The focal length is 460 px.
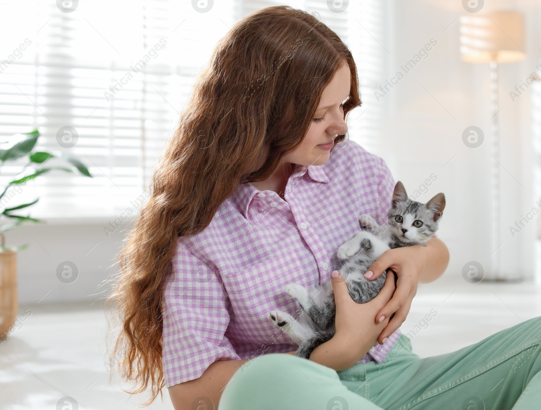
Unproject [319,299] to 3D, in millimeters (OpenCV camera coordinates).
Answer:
(109, 213, 1026)

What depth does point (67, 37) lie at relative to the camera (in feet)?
9.48

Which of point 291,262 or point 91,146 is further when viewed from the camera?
point 91,146

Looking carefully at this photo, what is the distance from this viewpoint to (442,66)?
350 cm

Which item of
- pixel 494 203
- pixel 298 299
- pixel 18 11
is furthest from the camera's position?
pixel 494 203

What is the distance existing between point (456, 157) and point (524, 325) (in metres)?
2.90

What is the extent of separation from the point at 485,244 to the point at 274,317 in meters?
3.02

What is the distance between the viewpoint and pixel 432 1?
3.48 meters

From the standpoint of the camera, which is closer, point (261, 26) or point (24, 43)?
point (261, 26)

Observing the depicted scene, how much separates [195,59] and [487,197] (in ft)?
7.85

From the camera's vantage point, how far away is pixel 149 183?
1099mm

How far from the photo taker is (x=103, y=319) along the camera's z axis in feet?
8.32

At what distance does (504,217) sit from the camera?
11.2 ft

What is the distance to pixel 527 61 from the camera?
3.39 metres

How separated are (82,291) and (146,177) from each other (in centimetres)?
85

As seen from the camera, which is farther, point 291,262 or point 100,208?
point 100,208

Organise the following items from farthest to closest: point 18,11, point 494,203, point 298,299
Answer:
point 494,203
point 18,11
point 298,299

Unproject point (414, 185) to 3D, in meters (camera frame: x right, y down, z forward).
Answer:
(1.10, -0.15, 3.46)

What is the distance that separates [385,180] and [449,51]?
2.78 m

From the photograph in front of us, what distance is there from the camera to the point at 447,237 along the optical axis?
3.53 meters

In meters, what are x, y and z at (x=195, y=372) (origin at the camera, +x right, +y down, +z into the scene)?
(-0.15, 0.33, 0.88)

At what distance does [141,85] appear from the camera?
119 inches

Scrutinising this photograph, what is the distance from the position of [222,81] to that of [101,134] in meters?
2.20
